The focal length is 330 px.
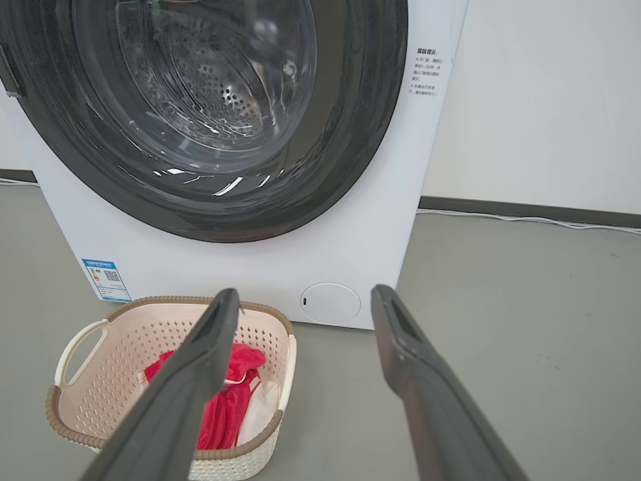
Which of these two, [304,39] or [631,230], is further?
[631,230]

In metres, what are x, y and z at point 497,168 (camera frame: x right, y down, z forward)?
(0.482, -0.198, 0.924)

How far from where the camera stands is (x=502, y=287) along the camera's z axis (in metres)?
0.76

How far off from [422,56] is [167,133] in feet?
1.14

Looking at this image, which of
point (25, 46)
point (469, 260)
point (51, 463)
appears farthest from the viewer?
point (469, 260)

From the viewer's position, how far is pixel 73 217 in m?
0.54

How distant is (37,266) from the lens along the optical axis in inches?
31.11

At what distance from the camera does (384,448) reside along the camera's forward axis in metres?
0.49

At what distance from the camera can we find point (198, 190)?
1.559 feet

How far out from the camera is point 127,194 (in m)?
0.48

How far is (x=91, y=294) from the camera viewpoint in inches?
28.36

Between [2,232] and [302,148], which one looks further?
[2,232]

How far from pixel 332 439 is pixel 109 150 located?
0.54 metres

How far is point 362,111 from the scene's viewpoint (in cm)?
38.6

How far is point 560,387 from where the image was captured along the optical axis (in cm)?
57.3

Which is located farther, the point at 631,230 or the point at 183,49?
the point at 631,230

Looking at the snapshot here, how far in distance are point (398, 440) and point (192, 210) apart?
0.46 meters

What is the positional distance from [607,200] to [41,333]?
57.29 inches

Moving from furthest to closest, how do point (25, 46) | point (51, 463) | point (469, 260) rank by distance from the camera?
point (469, 260), point (51, 463), point (25, 46)

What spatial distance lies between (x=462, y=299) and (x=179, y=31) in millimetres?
701

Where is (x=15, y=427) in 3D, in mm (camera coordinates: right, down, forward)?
(-501, 308, 490)

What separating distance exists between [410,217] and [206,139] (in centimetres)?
31.6

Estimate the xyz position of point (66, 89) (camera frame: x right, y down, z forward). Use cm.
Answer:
(-33.5, -20.0, 40.5)
